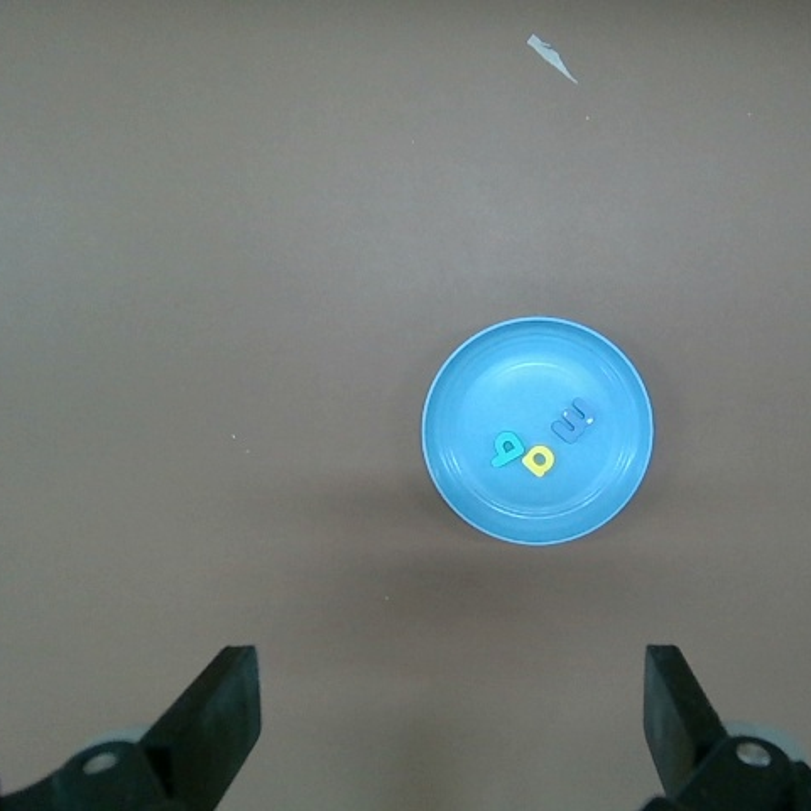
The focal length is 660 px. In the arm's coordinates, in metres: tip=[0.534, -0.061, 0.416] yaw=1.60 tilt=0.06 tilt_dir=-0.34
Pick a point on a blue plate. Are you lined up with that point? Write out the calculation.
Blue plate: pixel (526, 364)
Where the gripper would land: (493, 416)
Gap right in the picture ~ 0.029 m
Gap up in the picture ~ 0.045 m
Picture right, in the arm's axes = (cos(yaw), sin(yaw)) = (cos(1.60), sin(1.60)) = (-0.029, 1.000)
Picture up, in the arm's axes = (-sin(yaw), cos(yaw)) = (-1.000, -0.029)
Move = gap right * picture right + gap up * picture up = 0.029 * (-0.029, 1.000) + 0.045 * (-1.000, -0.029) = (-0.046, 0.028) m
Goal = tip + move = (0.534, -0.061) + (-0.046, 0.028) = (0.488, -0.033) m
Length of the move = sqrt((-0.046)**2 + 0.028**2) = 0.054 m
Lined up (within 0.02 m)? 0.054 >= 0.02, so no
